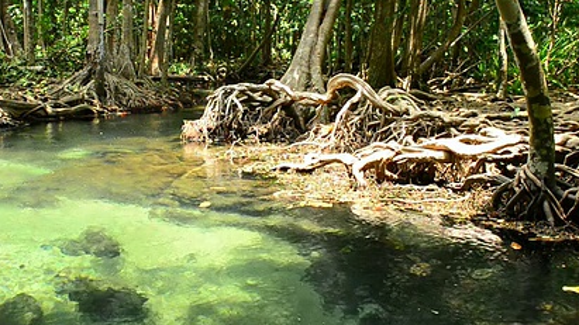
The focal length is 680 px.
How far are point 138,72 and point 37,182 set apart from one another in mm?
8454

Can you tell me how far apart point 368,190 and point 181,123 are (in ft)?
19.6

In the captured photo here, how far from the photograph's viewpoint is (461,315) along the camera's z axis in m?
3.97

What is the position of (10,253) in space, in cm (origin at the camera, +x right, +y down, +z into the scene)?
(-197, 65, 473)

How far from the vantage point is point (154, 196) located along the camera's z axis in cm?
645

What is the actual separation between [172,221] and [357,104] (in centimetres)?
346

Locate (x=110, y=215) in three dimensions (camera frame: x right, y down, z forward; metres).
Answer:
(-1.52, 0.45, 5.73)

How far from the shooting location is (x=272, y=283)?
4400 mm

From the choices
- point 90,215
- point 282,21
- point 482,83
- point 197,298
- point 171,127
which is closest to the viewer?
point 197,298

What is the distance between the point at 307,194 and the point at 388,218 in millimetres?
1036

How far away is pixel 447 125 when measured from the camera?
24.8 feet

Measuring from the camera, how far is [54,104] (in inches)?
477

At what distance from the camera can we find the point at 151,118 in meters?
12.4

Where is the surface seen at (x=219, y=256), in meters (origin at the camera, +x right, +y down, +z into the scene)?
(-0.50, 0.66, 4.85)

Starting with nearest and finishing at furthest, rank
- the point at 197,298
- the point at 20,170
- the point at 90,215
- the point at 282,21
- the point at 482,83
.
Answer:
the point at 197,298, the point at 90,215, the point at 20,170, the point at 482,83, the point at 282,21

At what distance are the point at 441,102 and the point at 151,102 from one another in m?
6.11

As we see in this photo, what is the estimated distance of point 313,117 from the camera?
977 centimetres

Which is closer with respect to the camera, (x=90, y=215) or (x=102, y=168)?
(x=90, y=215)

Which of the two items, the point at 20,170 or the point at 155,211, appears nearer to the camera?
the point at 155,211

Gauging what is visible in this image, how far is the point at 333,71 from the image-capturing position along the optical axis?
17.4 metres

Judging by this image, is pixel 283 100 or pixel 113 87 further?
pixel 113 87

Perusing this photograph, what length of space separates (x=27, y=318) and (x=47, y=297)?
0.29 meters

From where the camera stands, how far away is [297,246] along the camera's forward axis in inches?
200
